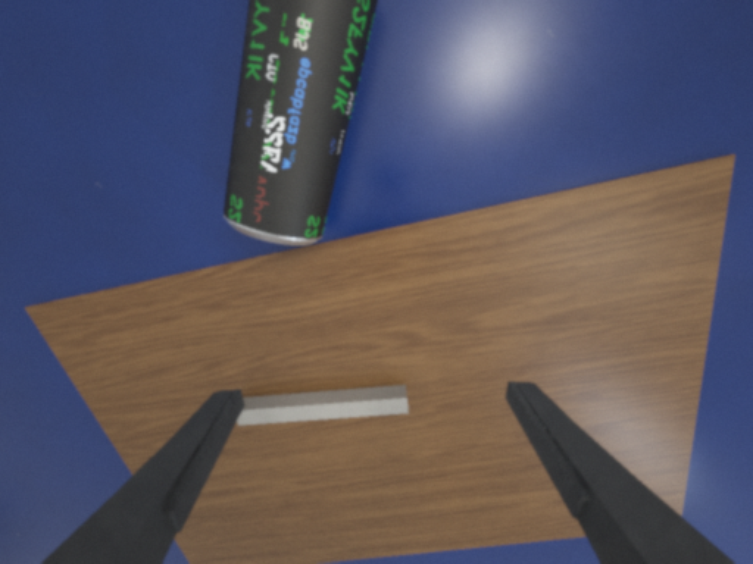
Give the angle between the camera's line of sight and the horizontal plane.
71°

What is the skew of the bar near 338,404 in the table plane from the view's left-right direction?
7°

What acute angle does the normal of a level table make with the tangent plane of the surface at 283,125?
81°

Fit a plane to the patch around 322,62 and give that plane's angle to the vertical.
57°

